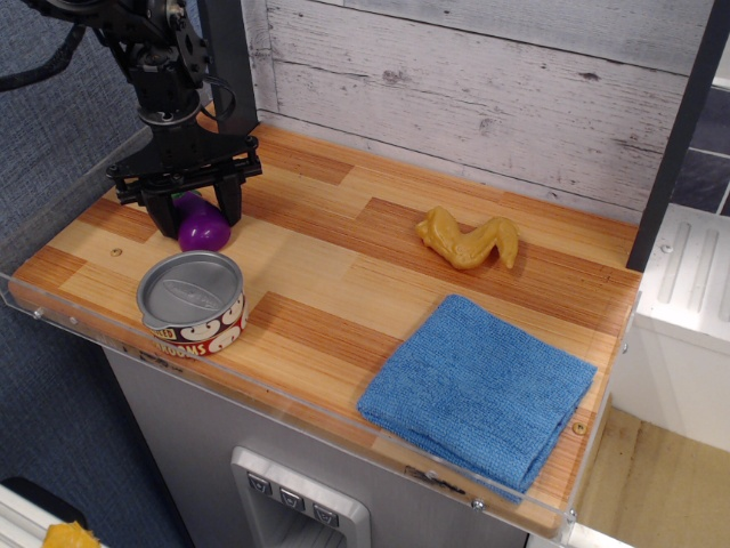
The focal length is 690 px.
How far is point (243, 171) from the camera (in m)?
0.50
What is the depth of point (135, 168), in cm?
46.6
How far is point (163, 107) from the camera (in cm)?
42.8
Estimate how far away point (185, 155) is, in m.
0.46
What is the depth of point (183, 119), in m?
0.43
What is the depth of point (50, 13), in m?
0.34
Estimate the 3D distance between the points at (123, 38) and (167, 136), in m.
0.08
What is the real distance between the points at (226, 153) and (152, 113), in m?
0.06
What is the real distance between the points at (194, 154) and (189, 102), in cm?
3.8
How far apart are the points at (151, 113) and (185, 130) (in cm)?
2.4
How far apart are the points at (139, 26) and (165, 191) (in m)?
0.15
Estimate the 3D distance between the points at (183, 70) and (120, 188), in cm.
10.3
